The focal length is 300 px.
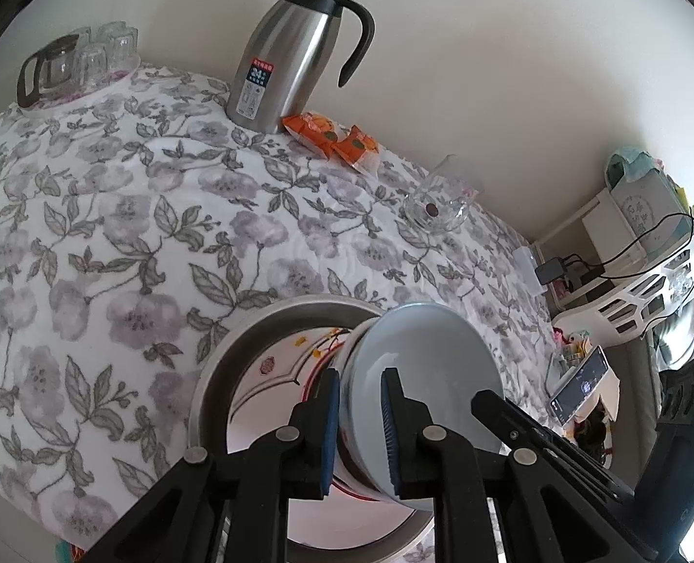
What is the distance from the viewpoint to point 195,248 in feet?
0.91

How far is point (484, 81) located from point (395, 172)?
0.875ft

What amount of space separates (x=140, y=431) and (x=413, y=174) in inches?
22.88

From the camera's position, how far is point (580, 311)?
0.51m

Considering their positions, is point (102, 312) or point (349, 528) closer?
point (349, 528)

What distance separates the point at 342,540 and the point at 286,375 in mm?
139

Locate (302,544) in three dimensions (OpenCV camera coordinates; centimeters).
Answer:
(-3.3, 17.7, 14.2)

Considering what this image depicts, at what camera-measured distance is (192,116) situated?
1.198 feet

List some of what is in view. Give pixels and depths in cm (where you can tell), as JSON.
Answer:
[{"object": "metal basin", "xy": [223, 380], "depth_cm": 18.0}, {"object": "stacked bowls", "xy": [423, 394]}]

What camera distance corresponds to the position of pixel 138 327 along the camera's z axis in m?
0.22

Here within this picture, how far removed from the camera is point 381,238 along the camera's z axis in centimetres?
40.9

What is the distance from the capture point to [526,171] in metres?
0.57

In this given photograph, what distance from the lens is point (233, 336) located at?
19.6 cm

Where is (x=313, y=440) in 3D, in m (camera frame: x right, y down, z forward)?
(-0.009, 0.042, 0.071)

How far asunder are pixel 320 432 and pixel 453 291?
1.290 feet

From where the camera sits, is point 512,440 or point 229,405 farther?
point 229,405

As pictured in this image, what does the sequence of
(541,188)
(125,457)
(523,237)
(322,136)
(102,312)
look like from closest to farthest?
(125,457), (102,312), (322,136), (541,188), (523,237)

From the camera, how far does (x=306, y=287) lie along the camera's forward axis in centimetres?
31.8
